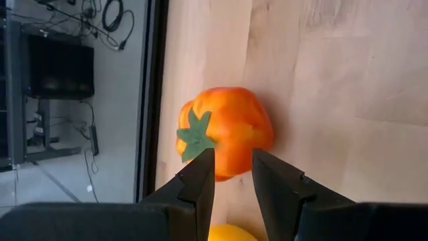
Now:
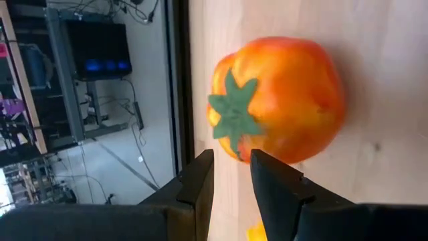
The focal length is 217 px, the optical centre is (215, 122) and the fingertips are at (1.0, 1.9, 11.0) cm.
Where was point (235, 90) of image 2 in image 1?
[195, 122]
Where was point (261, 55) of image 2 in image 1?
[212, 97]
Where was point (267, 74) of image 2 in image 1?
[216, 109]
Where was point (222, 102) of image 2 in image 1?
[187, 133]
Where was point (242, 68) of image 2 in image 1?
[199, 106]
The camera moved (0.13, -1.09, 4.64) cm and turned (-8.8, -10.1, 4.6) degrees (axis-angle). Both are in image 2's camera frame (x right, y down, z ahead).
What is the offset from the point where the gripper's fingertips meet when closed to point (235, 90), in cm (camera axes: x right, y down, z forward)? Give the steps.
Match in image 1: (195, 122)
Lens distortion: small
With the camera's turn undone = (195, 122) rotated by (8.8, 10.1, -4.6) degrees = (232, 88)
Disparity in x = 232 - 235 = -3 px, too small to triangulate
Estimated depth ≈ 11.6 cm
Right of the camera = (x - centre x) · depth / focal length = (235 - 215) · 11.6 / 217 = 1.1 cm
Down from the camera = (y - centre y) · depth / focal length = (90 - 122) · 11.6 / 217 = -1.7 cm
Offset = (right, down, depth) - fingertips = (1.1, -1.7, 11.6) - (1.0, 1.9, 11.0) = (0.1, -3.6, 0.6) cm
Between the fingers? no
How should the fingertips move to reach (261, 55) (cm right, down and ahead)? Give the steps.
Match in image 1: (212, 97)
Lens distortion: small, but the parallax is too slight for a reliable depth
Estimated depth ≈ 11.1 cm
Right of the camera = (x - centre x) · depth / focal length = (261 - 215) · 11.1 / 217 = 2.4 cm
Down from the camera = (y - centre y) · depth / focal length = (55 - 122) · 11.1 / 217 = -3.4 cm
Offset = (right, down, depth) - fingertips = (2.4, -3.4, 11.1) - (1.0, 1.9, 11.0) = (1.4, -5.3, 0.1) cm
Between the fingers? no
